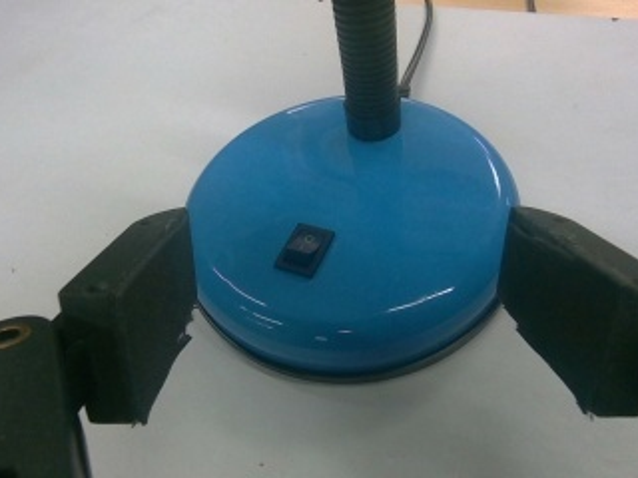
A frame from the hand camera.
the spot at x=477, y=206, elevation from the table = 2.4 centimetres
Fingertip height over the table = 5.9 centimetres
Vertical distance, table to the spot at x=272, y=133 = 2.6 centimetres
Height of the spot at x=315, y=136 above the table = 2.6 centimetres
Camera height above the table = 15.1 centimetres
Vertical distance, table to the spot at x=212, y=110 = 0.0 centimetres
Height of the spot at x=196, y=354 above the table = 0.0 centimetres
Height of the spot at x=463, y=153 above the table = 2.5 centimetres
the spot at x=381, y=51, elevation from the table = 6.7 centimetres
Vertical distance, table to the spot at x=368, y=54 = 6.6 centimetres
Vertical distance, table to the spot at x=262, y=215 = 2.6 centimetres
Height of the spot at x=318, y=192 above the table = 2.6 centimetres
